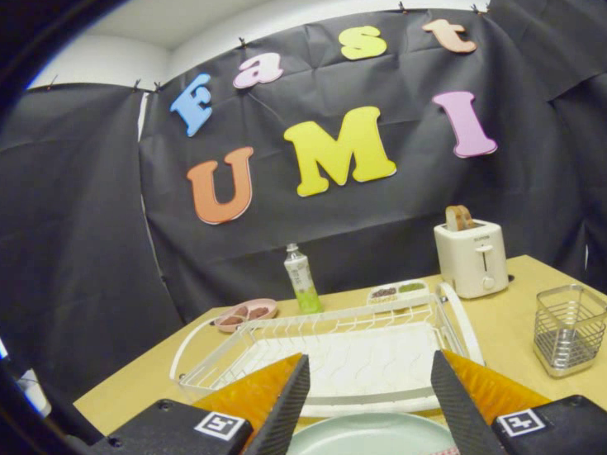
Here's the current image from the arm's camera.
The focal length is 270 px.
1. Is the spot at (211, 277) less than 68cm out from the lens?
No
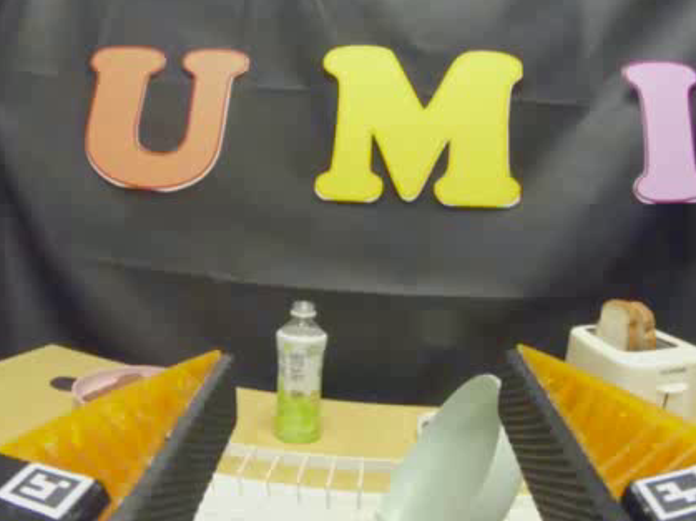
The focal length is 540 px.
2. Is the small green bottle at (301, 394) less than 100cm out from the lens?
Yes
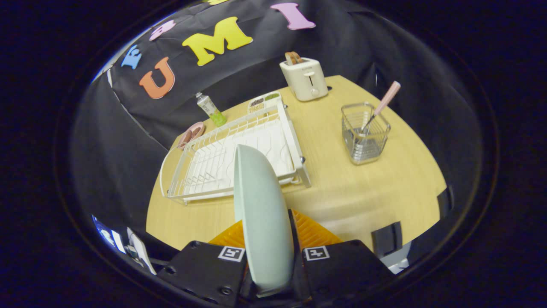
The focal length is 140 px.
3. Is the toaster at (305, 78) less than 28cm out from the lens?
No
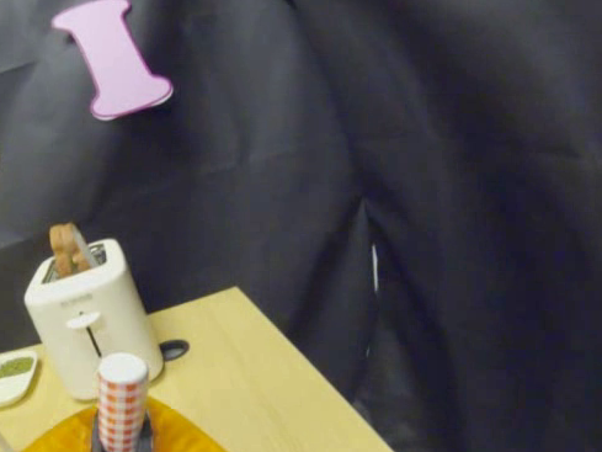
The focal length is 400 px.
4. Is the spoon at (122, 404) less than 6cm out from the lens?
No
